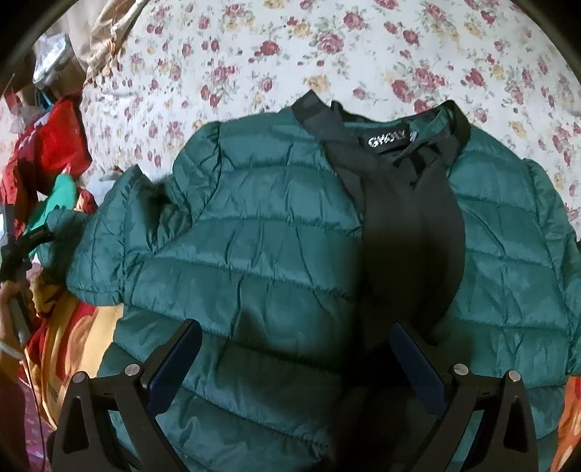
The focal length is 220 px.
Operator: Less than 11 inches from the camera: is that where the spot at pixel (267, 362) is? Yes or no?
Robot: Yes
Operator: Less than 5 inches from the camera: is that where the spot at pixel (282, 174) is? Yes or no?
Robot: No
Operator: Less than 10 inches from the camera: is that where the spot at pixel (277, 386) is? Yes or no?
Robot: Yes
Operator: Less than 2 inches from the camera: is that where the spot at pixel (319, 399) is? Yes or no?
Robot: No
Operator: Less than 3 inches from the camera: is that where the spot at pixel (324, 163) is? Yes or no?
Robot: No
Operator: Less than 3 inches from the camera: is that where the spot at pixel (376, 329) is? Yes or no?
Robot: No
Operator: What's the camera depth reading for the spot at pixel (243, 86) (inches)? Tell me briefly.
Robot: Maybe 8.6 inches.
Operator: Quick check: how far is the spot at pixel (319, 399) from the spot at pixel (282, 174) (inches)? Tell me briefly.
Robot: About 6.8 inches apart.
